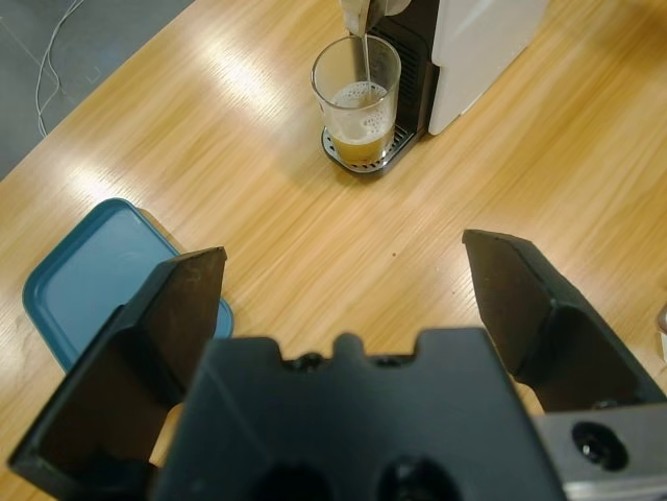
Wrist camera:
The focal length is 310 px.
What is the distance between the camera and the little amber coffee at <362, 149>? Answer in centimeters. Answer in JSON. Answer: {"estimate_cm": 29.2}
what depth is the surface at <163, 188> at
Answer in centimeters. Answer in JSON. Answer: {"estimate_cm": 37.6}
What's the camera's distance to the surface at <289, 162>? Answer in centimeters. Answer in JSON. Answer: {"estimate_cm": 36.2}
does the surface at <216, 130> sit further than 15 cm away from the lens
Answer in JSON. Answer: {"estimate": true}
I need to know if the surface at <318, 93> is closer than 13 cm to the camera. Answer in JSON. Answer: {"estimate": false}
